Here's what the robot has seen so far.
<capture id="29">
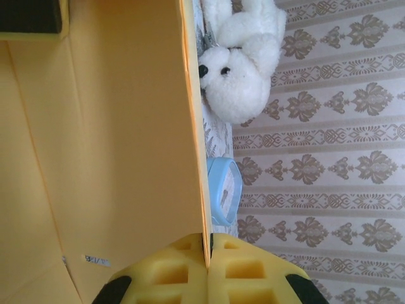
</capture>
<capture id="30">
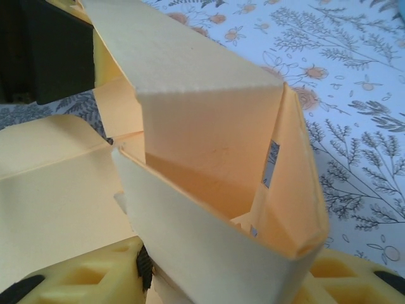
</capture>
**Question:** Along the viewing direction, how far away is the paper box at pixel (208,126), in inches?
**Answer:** approximately 3 inches

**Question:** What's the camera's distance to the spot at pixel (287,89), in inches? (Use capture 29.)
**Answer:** approximately 22 inches

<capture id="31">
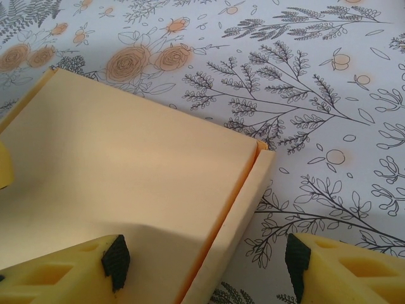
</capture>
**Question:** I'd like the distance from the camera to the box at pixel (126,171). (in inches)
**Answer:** approximately 5 inches

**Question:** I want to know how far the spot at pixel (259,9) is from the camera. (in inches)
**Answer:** approximately 8 inches

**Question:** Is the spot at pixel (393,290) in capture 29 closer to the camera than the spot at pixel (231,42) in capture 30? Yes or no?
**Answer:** no

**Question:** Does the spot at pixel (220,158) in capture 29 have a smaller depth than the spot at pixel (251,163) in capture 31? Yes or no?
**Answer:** no

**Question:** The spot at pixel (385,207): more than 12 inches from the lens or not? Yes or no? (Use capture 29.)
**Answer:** yes

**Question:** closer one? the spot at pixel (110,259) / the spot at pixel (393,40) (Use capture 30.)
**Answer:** the spot at pixel (110,259)

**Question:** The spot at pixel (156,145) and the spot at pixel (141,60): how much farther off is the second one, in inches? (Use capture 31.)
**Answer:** approximately 3 inches

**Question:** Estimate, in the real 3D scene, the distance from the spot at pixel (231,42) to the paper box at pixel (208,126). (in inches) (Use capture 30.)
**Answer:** approximately 9 inches

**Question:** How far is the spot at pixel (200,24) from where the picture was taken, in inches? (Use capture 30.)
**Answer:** approximately 12 inches

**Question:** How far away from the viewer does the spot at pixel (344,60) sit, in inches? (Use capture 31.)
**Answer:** approximately 6 inches

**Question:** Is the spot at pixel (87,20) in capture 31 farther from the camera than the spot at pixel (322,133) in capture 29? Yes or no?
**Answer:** no

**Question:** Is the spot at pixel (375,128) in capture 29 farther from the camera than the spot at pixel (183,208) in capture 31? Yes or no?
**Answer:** yes

